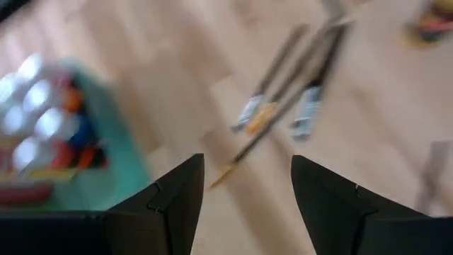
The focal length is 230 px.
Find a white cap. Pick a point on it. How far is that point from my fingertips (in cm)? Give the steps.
Where the fingertips would meet: pixel (249, 170), depth ≈ 11.0 cm
White cap: pixel (57, 124), depth ≈ 22.2 cm
Ahead = object depth − fingertip depth = 22.2 − 11.0 = 11.2 cm
Right of the fingertips ≈ -17.7 cm
Down from the fingertips ≈ -2.5 cm
Straight-line distance = √(ahead² + right² + down²) = √(11.2² + (-17.7)² + (-2.5)²) = 21.1 cm
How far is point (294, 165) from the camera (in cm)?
10.2
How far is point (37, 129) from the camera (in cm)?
23.4
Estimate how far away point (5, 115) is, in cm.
25.1
